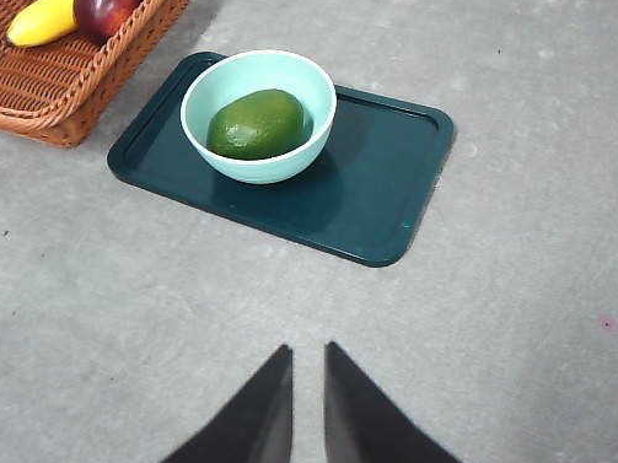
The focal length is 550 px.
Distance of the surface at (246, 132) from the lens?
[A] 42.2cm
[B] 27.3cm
[A]
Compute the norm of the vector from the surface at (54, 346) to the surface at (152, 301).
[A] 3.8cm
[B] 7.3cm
[B]
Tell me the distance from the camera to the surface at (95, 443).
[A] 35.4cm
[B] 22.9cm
[A]
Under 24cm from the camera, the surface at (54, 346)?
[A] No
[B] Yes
[A]
